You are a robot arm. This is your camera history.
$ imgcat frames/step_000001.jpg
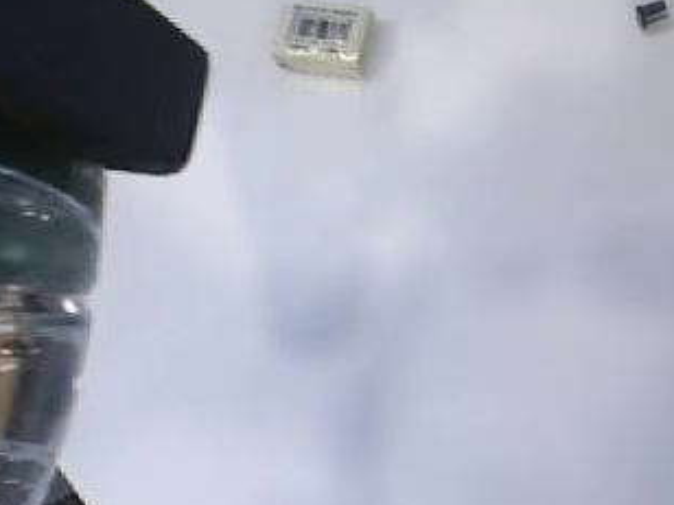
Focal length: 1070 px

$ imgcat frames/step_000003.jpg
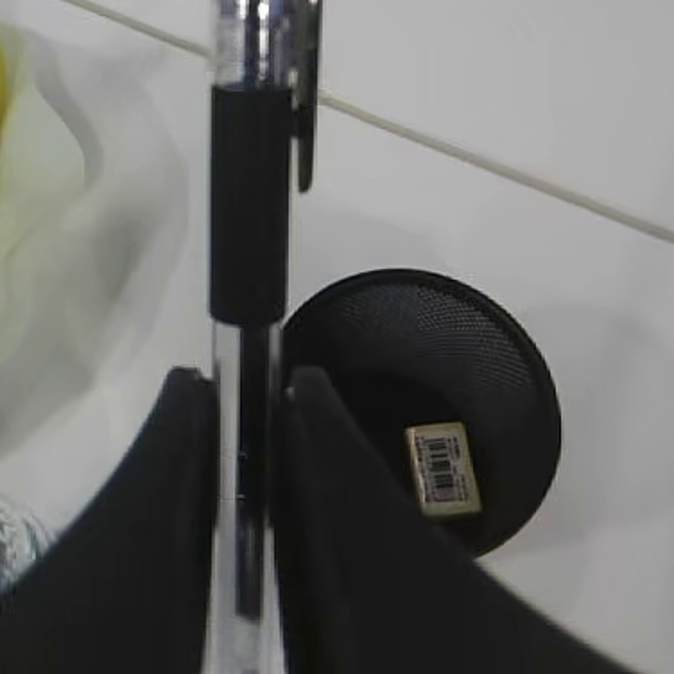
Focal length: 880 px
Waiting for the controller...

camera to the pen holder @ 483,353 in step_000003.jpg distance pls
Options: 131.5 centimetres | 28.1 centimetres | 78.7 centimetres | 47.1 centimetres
28.1 centimetres
